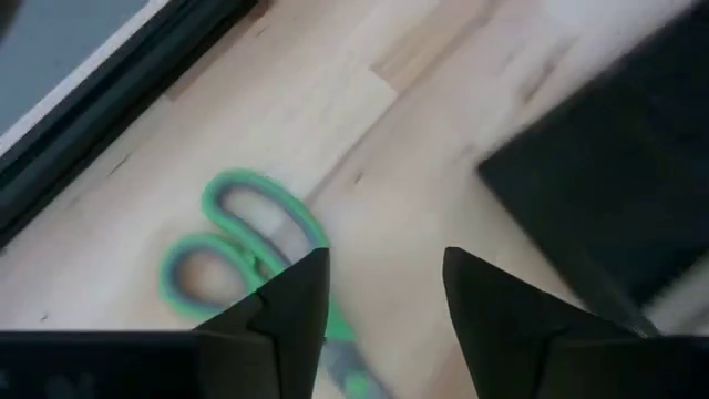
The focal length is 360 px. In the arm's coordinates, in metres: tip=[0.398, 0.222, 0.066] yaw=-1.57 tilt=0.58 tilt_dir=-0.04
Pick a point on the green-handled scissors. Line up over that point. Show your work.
Green-handled scissors: pixel (257, 251)
Spot straight below the gripper: (374, 273)
Error right in the image ≈ -0.057 m
Error up in the image ≈ 0.010 m
Image right, in the arm's axes = (cos(yaw), sin(yaw)) = (cos(-1.57), sin(-1.57)) = (0.001, -1.000)
Image up, in the arm's axes = (-sin(yaw), cos(yaw)) = (1.000, 0.001)
Move = error right * image right + error up * image up = -0.057 * (0.001, -1.000) + 0.010 * (1.000, 0.001) = (0.010, 0.057) m
Target = tip + move = (0.398, 0.222) + (0.010, 0.057) = (0.408, 0.279) m
Distance to move = sqrt(0.010^2 + 0.057^2) = 0.058 m
Already lined up (within 0.02 m)? 0.058 >= 0.02, so no
